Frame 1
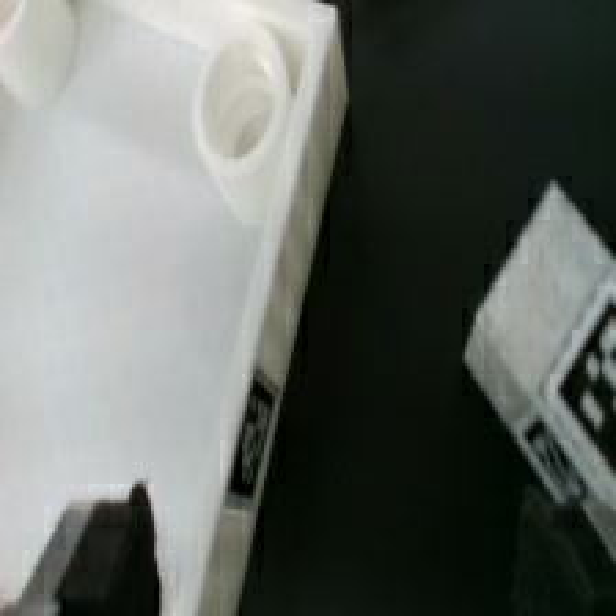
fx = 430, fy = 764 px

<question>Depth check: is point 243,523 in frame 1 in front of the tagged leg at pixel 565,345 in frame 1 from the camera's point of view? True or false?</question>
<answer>false</answer>
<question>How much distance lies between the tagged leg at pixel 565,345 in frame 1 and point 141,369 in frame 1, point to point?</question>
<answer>5.5 inches</answer>
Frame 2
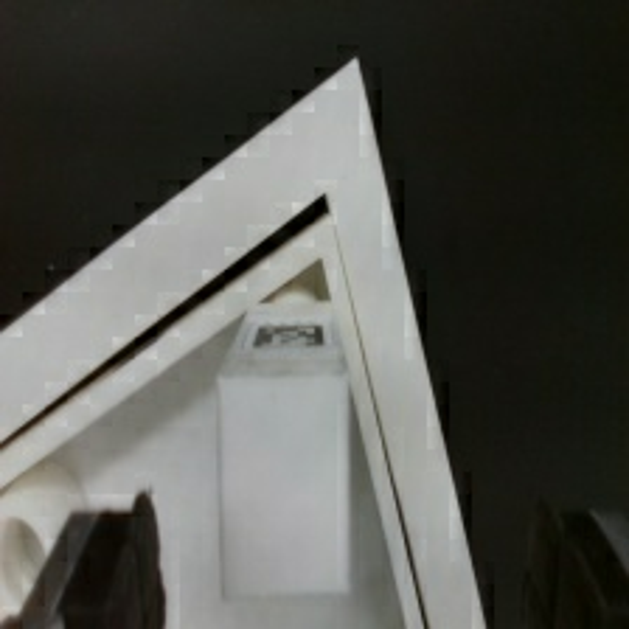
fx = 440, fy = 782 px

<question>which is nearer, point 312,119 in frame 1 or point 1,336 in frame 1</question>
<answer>point 312,119 in frame 1</answer>
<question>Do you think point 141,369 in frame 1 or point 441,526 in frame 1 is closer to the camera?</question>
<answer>point 441,526 in frame 1</answer>
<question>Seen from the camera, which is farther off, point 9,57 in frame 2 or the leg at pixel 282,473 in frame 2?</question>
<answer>point 9,57 in frame 2</answer>
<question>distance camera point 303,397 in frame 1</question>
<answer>6.0 inches</answer>
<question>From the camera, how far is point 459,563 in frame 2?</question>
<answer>6.8 inches</answer>
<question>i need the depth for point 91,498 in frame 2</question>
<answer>7.6 inches</answer>
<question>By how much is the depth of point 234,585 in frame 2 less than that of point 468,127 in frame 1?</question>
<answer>2.0 inches</answer>
